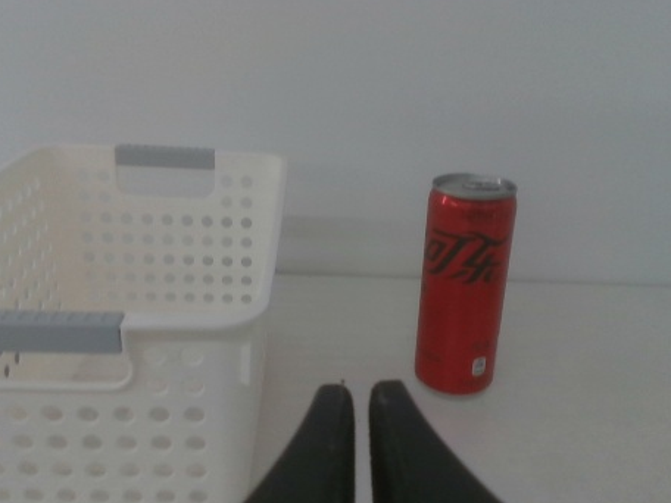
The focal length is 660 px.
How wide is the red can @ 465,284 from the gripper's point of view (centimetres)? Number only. 5.4
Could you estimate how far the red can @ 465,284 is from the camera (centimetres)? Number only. 42.3
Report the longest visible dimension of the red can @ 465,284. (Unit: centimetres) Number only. 14.9
